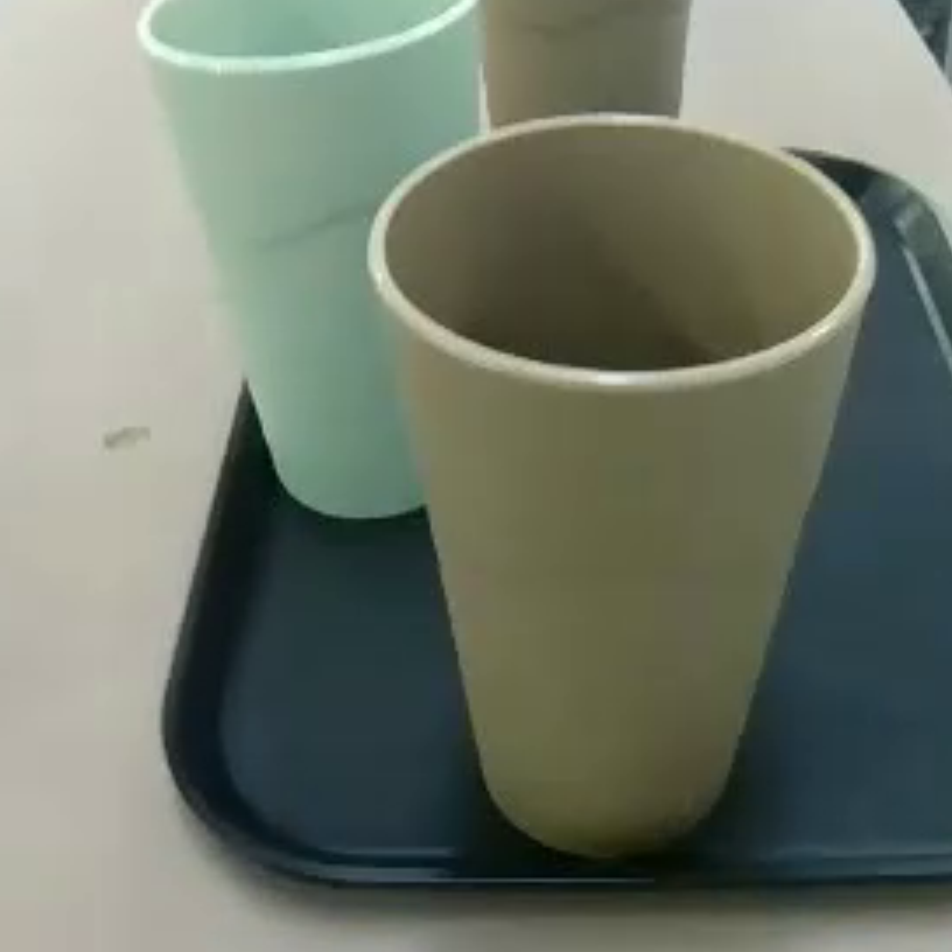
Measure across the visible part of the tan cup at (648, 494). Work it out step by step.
True size ~ 7.2 cm
Edge pixels: (409, 429), (798, 535)
Size in pixels = sqrt((798 - 409)**2 + (535 - 429)**2) = 403 px
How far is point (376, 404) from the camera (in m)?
0.349
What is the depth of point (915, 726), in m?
0.328
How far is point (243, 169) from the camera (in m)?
0.285
